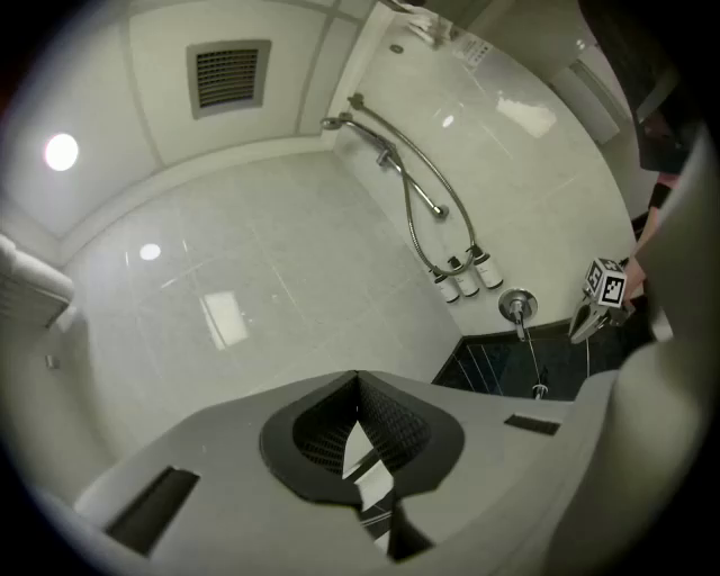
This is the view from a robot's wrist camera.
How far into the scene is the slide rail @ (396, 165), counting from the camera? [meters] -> 0.56
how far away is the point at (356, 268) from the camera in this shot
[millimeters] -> 629
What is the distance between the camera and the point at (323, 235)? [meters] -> 0.62
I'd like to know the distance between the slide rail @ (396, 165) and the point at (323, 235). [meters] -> 0.39
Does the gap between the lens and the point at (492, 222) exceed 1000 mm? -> no
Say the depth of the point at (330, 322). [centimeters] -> 53
